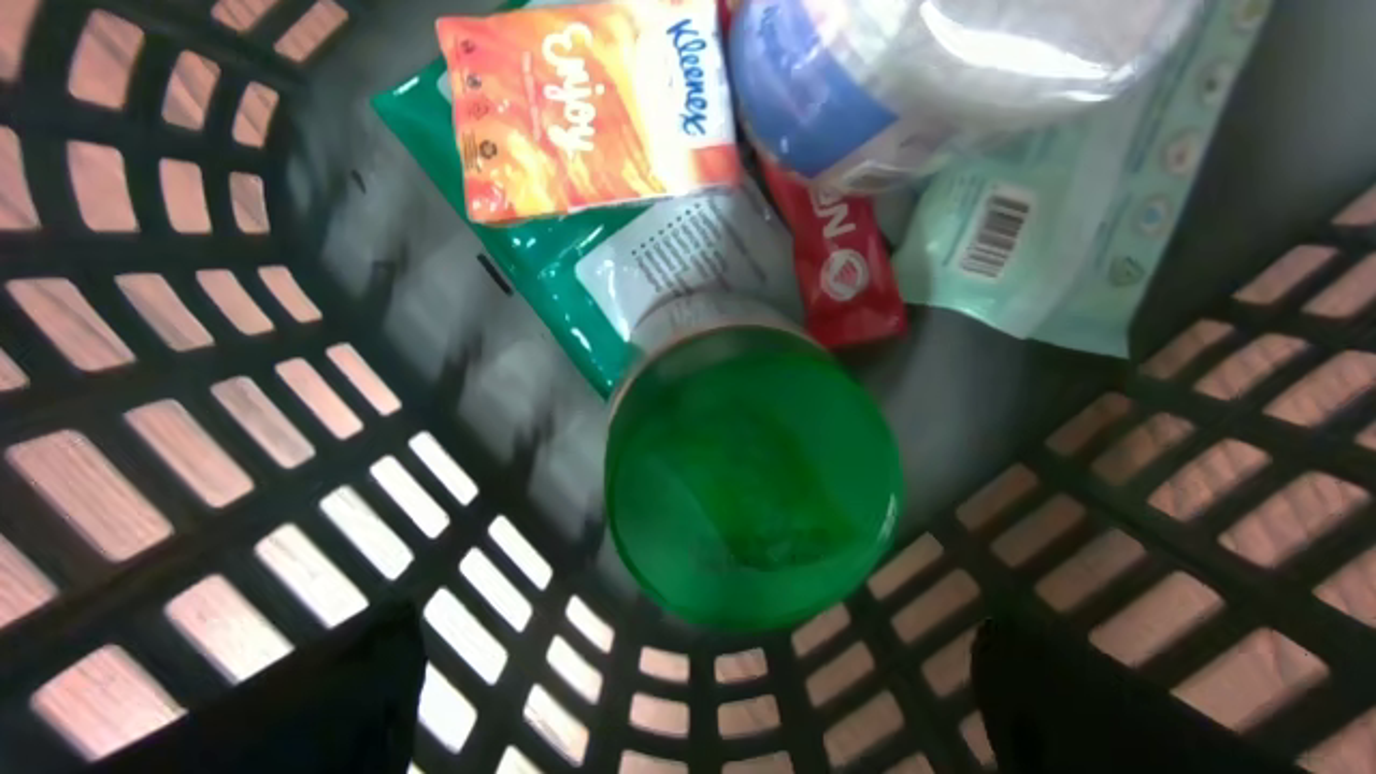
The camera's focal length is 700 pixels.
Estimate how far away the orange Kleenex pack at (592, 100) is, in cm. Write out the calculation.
Real size ≈ 7.1 cm
Endpoints: (454, 124), (725, 79)
Size in pixels = sqrt((725 - 454)^2 + (124 - 79)^2) = 275 px
Distance = focal length * real size / size in pixels = 700 * 7.1 / 275 = 18.1 cm
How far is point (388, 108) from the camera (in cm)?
20.8
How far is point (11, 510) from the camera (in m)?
0.108
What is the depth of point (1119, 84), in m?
0.132
